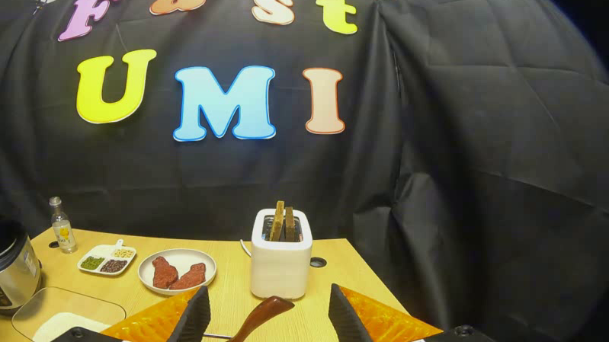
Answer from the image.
Query: Do you think pixel 411,225 or the sectioned dish at 107,260 is closer to the camera?
Result: The sectioned dish at 107,260
Query: Which is closest to the camera between pixel 318,159 and pixel 320,278?
Result: Pixel 320,278
Query: In this picture, how far from the camera is pixel 426,291?
Result: 69 centimetres
Query: Can you estimate how far pixel 158,129 is from pixel 411,225?
Result: 100 centimetres
Query: how far is it pixel 320,278 to the sectioned dish at 107,260
Result: 59 centimetres
Query: Estimate depth: pixel 295,124.
Result: 89 centimetres
Query: Could you tell me how far apart pixel 77,154 and pixel 318,159 really are?
Result: 94 centimetres
Query: If I'm looking through this camera, how far away is pixel 77,154?
Result: 63 centimetres
